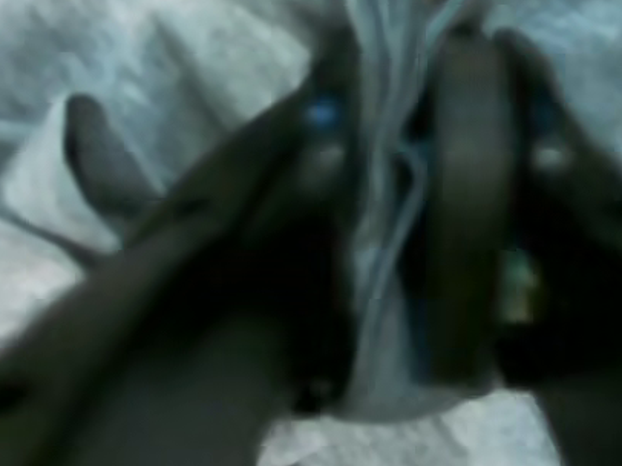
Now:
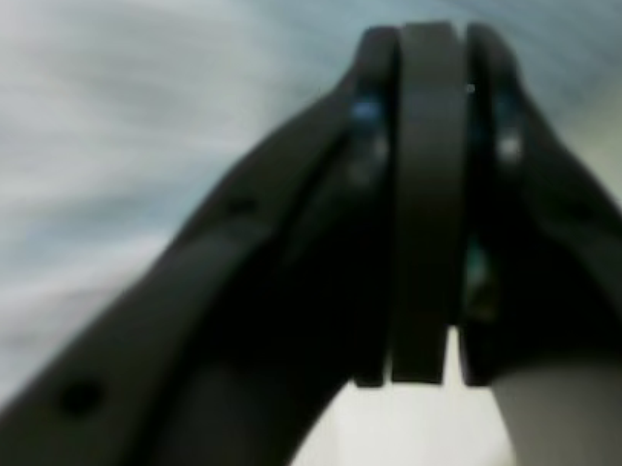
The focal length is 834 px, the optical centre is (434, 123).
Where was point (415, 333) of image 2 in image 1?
on the gripper
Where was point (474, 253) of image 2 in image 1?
on the gripper
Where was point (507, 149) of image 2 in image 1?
on the gripper
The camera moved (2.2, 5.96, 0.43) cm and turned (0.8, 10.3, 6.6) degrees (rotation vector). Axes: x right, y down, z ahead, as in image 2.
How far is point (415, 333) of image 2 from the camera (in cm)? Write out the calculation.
Match in image 1: it moves with the camera, so can't triangulate
Depth by eye ≈ 10.0 cm
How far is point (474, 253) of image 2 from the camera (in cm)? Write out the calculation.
Match in image 1: it moves with the camera, so can't triangulate
Depth by eye ≈ 10.0 cm
